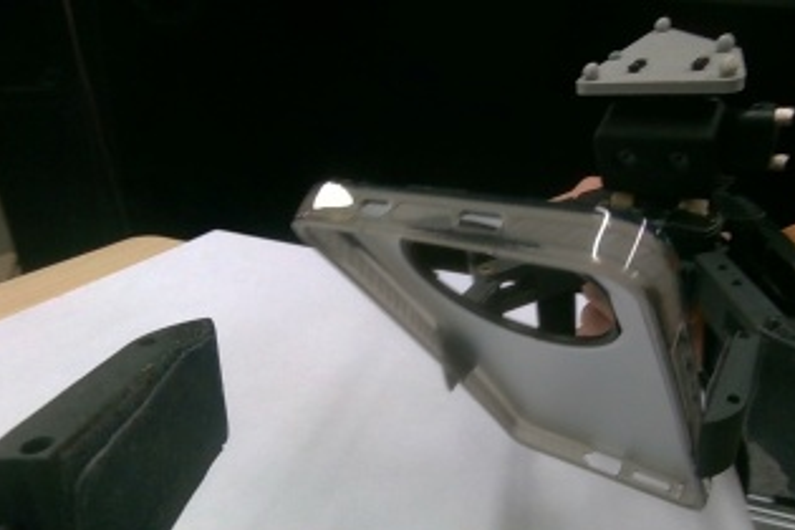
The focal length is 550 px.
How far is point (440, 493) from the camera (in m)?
0.275
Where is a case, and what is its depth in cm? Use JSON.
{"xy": [551, 379], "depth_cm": 17.1}
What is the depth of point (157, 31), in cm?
131.8
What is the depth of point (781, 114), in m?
0.181
